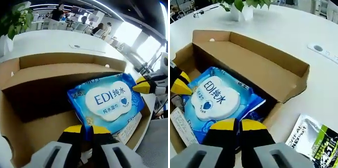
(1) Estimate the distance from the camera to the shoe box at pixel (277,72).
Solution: ~235mm
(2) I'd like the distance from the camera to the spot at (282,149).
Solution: ~58mm
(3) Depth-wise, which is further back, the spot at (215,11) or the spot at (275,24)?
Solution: the spot at (215,11)
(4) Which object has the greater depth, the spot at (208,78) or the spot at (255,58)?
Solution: the spot at (255,58)
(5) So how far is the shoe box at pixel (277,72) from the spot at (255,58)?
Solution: ~76mm
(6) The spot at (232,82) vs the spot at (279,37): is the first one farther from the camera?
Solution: no
